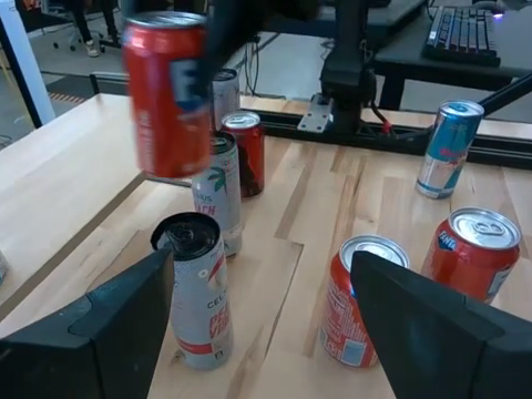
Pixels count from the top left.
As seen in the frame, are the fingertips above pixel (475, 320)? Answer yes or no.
Yes
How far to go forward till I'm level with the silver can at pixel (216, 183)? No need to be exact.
28 cm
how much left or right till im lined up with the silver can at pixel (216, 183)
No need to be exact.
3 cm left
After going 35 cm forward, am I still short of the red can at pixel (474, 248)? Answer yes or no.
No
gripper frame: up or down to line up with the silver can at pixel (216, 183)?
Down
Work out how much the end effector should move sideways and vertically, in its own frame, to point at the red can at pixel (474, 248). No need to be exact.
20 cm right; 8 cm down
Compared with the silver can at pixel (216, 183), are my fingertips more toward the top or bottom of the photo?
Bottom
